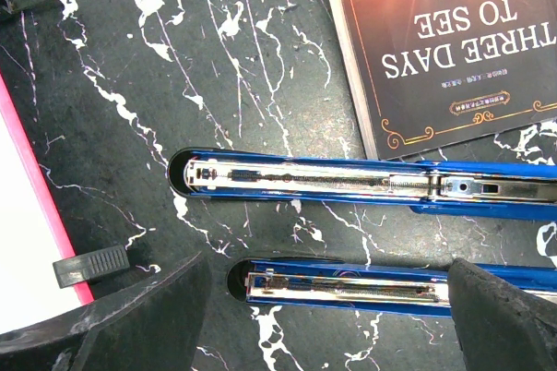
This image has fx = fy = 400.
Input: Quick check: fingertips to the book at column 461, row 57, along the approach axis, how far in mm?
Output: About 137 mm along the axis.
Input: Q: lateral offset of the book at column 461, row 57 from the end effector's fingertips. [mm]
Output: Maybe 77 mm right.
